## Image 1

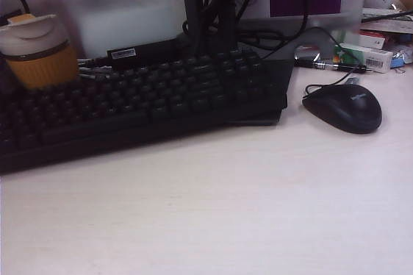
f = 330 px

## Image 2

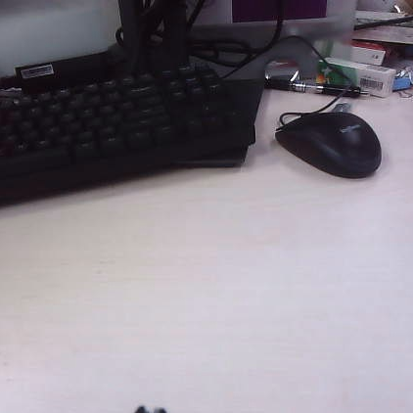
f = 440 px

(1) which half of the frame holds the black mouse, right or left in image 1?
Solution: right
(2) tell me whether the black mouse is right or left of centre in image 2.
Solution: right
